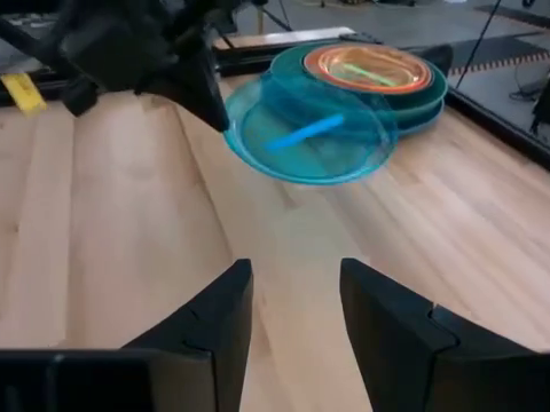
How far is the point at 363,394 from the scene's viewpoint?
0.805 ft

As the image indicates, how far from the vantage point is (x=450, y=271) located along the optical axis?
32.7 centimetres

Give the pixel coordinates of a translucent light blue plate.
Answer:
(305, 133)

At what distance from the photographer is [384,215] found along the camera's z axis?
0.38 m

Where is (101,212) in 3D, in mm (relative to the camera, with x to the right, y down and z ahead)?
(-173, 6, 366)

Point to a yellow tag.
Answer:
(22, 88)

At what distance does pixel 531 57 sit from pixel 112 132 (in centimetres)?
346.8

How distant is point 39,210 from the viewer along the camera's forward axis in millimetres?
365

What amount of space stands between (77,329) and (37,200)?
0.17 meters

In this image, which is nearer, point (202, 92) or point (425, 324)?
point (425, 324)

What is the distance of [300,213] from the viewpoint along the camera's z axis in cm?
37.4

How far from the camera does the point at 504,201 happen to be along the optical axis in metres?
0.40

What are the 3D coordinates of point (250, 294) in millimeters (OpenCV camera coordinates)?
(-6, 21, 89)

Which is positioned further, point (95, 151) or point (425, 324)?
point (95, 151)

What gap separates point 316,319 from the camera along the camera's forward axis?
285 millimetres

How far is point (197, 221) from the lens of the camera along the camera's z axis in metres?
0.36

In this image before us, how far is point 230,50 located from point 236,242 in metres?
0.43

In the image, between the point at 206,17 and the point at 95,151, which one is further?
the point at 95,151

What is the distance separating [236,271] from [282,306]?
210 mm
